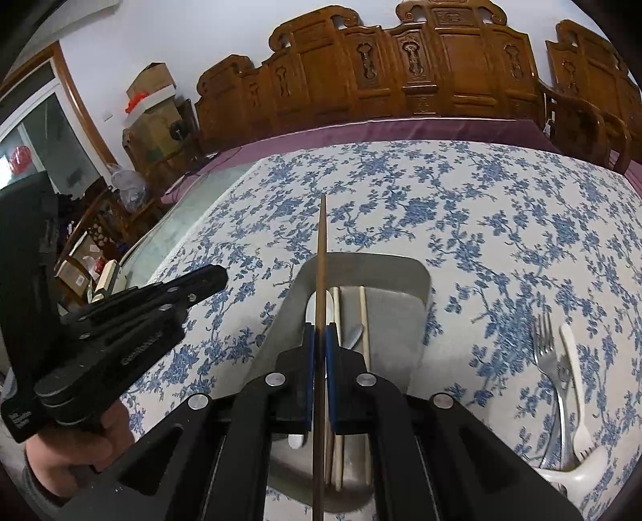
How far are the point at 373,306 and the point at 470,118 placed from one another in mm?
1021

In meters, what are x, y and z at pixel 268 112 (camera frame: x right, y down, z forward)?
(-0.302, -0.933, 1.220)

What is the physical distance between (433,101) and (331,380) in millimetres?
1188

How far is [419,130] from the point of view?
30.58 inches

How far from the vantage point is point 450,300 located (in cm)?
22.2

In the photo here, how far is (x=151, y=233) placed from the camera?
64.7cm

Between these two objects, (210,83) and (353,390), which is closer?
(353,390)

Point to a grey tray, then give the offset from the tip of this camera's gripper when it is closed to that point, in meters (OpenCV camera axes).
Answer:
[400,281], offset (0.077, -0.026, 0.101)

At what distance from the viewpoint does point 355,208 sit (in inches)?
14.50

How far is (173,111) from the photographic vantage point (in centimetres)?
133.8

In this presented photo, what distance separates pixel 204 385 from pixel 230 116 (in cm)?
165.5

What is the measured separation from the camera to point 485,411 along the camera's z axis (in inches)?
5.64

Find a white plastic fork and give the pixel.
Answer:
(573,373)

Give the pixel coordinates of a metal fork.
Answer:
[547, 352]

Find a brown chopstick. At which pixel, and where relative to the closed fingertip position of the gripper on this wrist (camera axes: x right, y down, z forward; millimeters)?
(322,247), offset (1, -51, 24)

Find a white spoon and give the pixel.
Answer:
[310,311]

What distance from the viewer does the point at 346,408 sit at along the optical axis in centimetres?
6.9

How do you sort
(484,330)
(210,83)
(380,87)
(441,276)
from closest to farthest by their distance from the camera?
(484,330)
(441,276)
(380,87)
(210,83)

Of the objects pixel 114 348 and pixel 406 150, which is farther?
pixel 406 150

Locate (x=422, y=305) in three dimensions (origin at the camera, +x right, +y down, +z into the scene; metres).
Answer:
(0.102, 0.034, 0.228)

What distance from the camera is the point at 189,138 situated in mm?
1385

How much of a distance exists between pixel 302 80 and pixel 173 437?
4.694 feet
